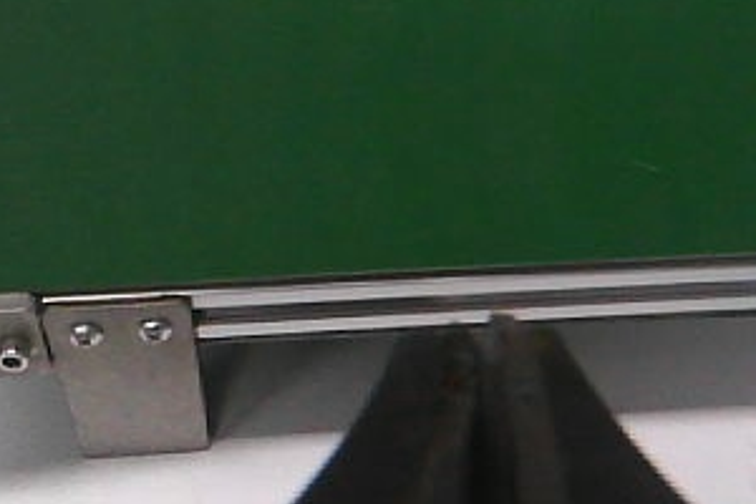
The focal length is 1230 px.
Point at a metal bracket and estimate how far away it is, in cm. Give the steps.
Location: (124, 349)
Endpoints: (60, 380), (198, 369)
Apparent size = √((198 - 60)² + (380 - 369)²) = 138 px
Real size ≈ 3.3 cm
Distance from the camera = focal length × real size / apparent size = 1230 × 3.3 / 138 = 29.4 cm
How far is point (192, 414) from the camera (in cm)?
32.4
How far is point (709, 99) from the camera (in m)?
0.344
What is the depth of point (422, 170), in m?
0.320
